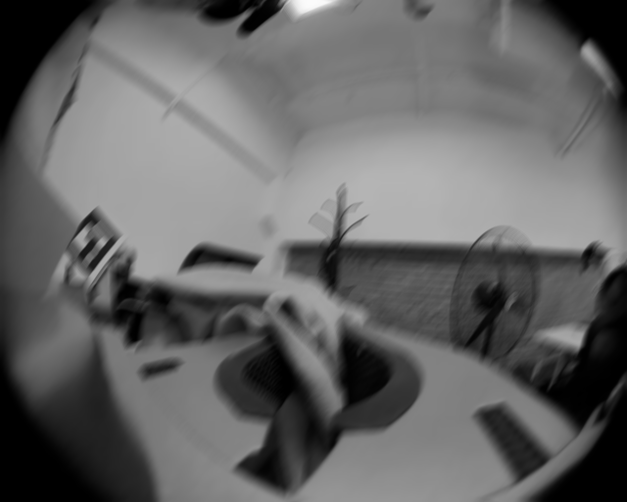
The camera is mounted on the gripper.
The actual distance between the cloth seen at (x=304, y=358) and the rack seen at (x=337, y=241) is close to 95.1 centimetres.
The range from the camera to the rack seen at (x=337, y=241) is 99.5 centimetres.
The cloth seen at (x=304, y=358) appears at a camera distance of 6.0 centimetres.
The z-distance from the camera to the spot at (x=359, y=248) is 135.8 centimetres.
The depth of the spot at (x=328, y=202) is 144.9 centimetres.
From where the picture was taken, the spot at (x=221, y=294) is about 7.5 centimetres away.
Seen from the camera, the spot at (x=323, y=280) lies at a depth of 143.9 centimetres.
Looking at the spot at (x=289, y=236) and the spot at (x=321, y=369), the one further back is the spot at (x=289, y=236).
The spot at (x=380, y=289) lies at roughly 119.0 centimetres from the camera.
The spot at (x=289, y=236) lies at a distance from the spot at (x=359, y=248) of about 73.6 centimetres.
